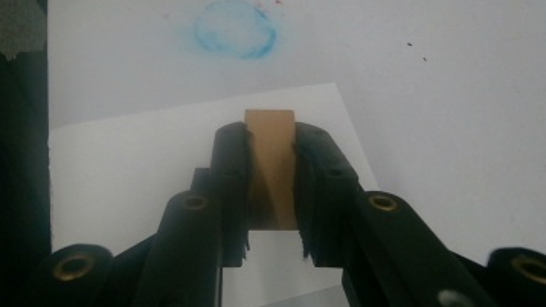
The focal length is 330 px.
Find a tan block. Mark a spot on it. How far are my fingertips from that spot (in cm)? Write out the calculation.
Where the fingertips would meet: at (268, 161), depth ≈ 11.2 cm
Tan block: at (270, 165), depth ≈ 10.0 cm
Forward = object depth - fingertip depth = 10.0 - 11.2 = -1.2 cm
Right of the fingertips ≈ 0.0 cm
Down from the fingertips ≈ 0.1 cm
Total distance = √(forward² + right² + down²) = √((-1.2)² + 0.0² + 0.1²) = 1.2 cm
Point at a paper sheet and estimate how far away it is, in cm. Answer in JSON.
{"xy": [148, 165], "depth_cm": 15.8}
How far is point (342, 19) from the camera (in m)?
0.207
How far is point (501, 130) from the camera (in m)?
0.182
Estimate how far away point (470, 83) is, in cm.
19.4
